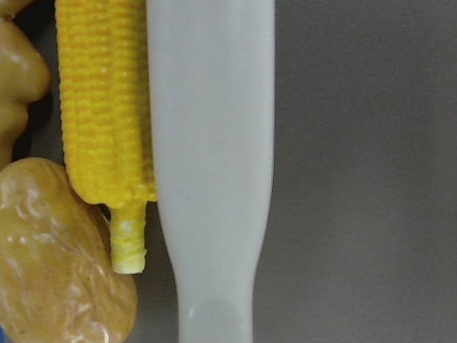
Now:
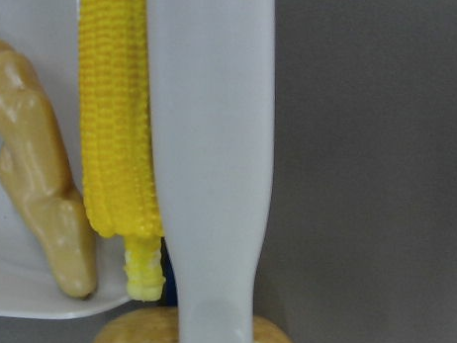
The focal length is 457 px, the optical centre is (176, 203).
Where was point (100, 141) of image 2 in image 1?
moved
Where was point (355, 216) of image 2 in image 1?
hidden
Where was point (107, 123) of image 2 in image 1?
moved
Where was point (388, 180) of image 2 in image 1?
hidden
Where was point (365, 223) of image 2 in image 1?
hidden
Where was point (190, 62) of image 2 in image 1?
moved
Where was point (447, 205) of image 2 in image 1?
hidden
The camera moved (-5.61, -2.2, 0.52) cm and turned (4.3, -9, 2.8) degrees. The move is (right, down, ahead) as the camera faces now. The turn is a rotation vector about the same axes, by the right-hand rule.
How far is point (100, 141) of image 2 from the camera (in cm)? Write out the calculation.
Same point in image 1: it moved, so can't triangulate
Depth by eye ≈ 15.4 cm
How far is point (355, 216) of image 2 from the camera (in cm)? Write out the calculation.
Same point in image 1: hidden, so can't triangulate
Depth by eye ≈ 21.0 cm
